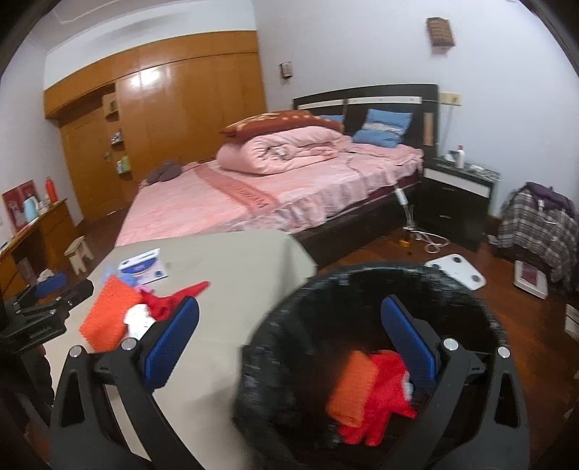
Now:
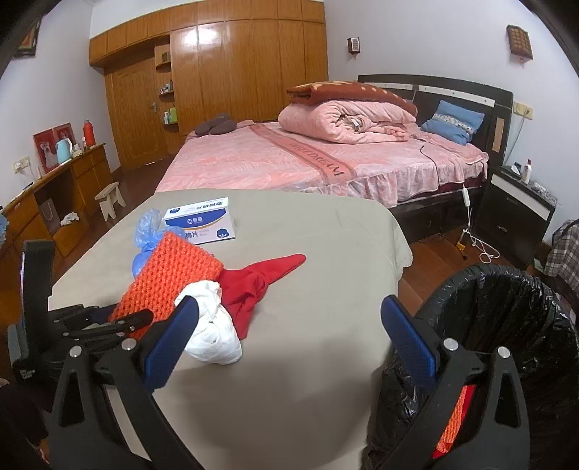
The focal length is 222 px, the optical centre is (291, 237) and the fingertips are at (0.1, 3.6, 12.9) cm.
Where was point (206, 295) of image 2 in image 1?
[138, 312]
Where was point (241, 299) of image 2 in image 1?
[161, 312]
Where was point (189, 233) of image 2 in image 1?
[137, 277]
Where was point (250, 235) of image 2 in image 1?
[178, 273]
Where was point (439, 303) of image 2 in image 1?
[283, 312]
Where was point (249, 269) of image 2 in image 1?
[172, 295]
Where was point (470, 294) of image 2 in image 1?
[332, 293]
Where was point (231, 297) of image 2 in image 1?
[154, 312]
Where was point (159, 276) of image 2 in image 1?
[105, 306]
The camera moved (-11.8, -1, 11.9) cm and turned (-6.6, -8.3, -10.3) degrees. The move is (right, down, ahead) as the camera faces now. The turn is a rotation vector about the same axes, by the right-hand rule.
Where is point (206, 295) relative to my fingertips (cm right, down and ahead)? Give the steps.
In image 1: (138, 312)
Lens distortion: too large to triangulate
Estimated depth ≈ 18.0 cm
Right of the camera ≈ -7.4 cm
Down from the camera ≈ 5.1 cm
Offset = (right, down, depth) - fingertips = (-7.4, 5.1, 18.0) - (0.1, 3.6, 12.9) = (-7.5, 1.5, 5.1) cm
Would the fingertips close on that exact spot? no
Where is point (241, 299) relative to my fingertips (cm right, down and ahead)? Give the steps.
In image 1: (161, 312)
Lens distortion: too large to triangulate
Estimated depth ≈ 19.5 cm
Right of the camera ≈ -4.6 cm
Down from the camera ≈ 5.8 cm
Offset = (right, down, depth) - fingertips = (-4.6, 5.8, 19.5) - (0.1, 3.6, 12.9) = (-4.7, 2.2, 6.6) cm
Would the fingertips close on that exact spot? no
